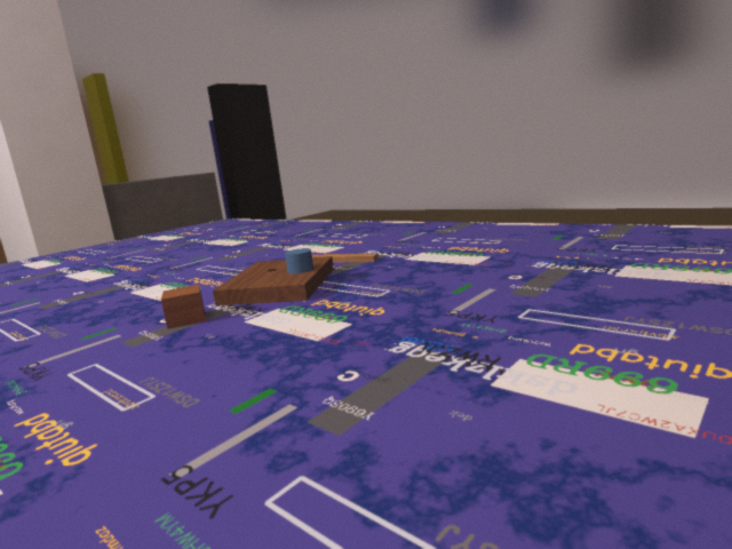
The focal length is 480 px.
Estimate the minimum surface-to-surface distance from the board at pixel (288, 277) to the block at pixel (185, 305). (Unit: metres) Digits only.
0.015
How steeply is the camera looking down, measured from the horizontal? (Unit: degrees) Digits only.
14
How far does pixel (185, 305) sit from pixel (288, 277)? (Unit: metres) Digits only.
0.098
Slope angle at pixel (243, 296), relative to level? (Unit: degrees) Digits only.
90
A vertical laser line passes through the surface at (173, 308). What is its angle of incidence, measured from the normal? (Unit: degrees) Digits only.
90
